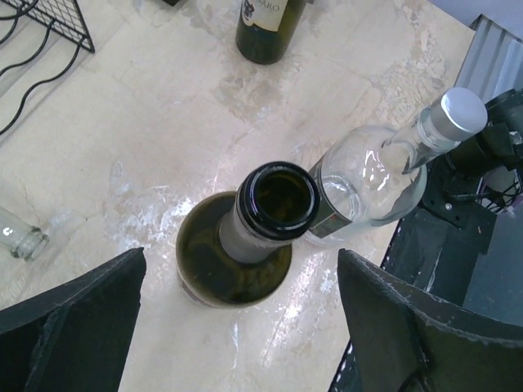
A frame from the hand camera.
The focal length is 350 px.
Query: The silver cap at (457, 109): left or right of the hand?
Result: Right for the silver cap at (457, 109).
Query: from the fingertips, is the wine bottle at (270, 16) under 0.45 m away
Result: Yes.
